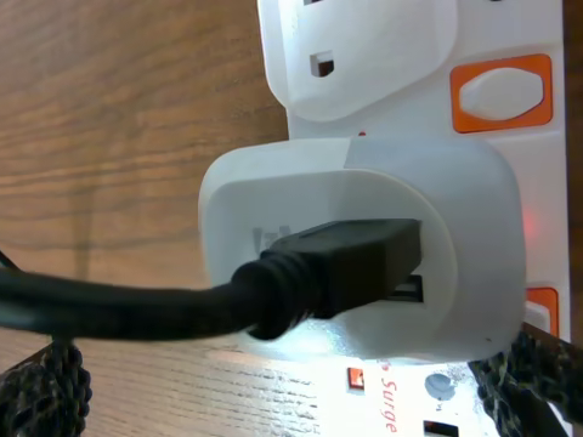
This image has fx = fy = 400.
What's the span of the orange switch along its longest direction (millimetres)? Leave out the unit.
21
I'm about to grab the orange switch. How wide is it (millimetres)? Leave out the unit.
15
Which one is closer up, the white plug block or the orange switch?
white plug block
